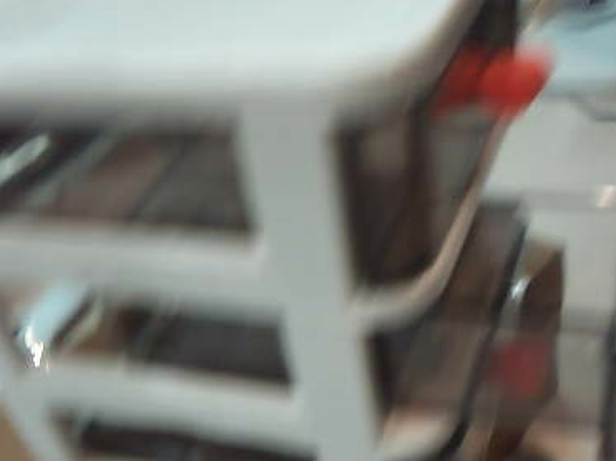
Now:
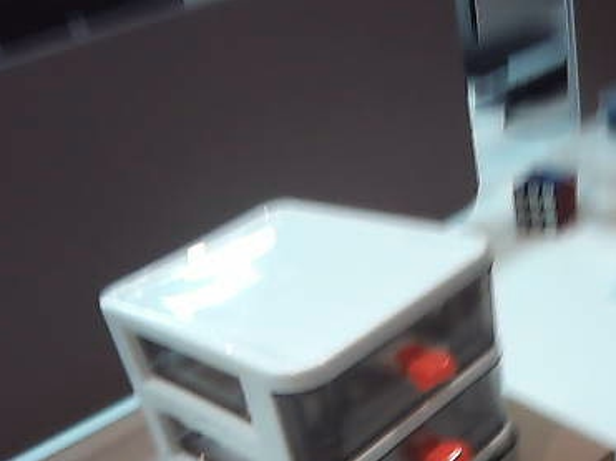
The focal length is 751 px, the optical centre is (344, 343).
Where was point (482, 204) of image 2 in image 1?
hidden
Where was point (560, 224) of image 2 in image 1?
hidden
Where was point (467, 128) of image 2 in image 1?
out of view
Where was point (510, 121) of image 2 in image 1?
out of view
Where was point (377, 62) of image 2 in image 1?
out of view
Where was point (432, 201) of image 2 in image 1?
hidden
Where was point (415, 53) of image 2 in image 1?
out of view
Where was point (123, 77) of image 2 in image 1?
out of view
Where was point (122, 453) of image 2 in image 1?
out of view
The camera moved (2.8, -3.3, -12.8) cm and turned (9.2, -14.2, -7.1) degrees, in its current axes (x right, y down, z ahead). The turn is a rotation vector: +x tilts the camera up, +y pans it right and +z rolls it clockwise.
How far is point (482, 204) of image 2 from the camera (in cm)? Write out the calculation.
Match in image 1: hidden, so can't triangulate
Depth by eye ≈ 106.7 cm
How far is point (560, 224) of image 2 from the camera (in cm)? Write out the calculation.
Match in image 1: hidden, so can't triangulate
Depth by eye ≈ 94.4 cm
